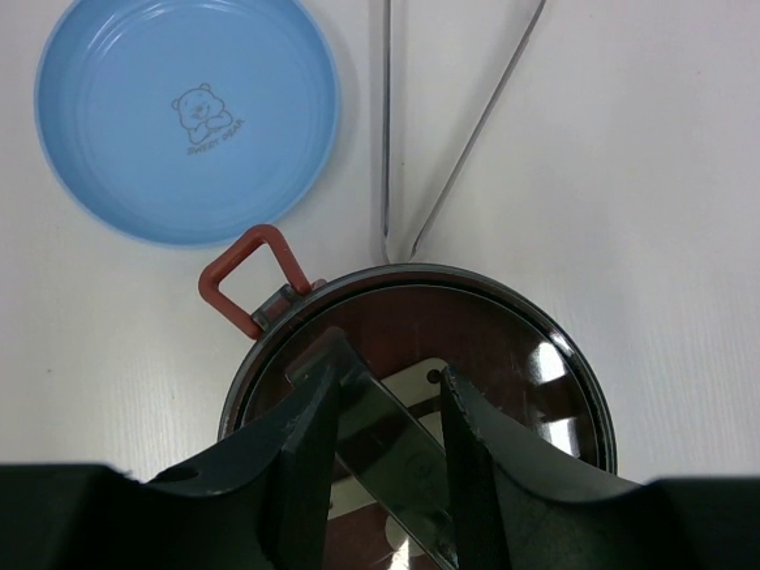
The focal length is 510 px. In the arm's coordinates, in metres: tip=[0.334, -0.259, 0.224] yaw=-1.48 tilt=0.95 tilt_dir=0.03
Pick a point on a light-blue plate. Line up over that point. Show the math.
Light-blue plate: at (187, 114)
Going straight down, the gripper lands at: (383, 377)
Error right in the image ≈ -0.126 m
Error up in the image ≈ 0.175 m
Image right, in the arm's axes = (cos(yaw), sin(yaw)) = (cos(-1.48), sin(-1.48)) = (0.091, -0.996)
Image up, in the arm's axes = (-sin(yaw), cos(yaw)) = (0.996, 0.091)
Move = error right × image right + error up × image up = -0.126 × (0.091, -0.996) + 0.175 × (0.996, 0.091) = (0.163, 0.141) m
Goal = tip + move = (0.334, -0.259) + (0.163, 0.141) = (0.497, -0.118) m
Distance to move = √(0.163² + 0.141²) = 0.216 m
Lined up already (within 0.02 m)? 0.216 ≥ 0.02, so no
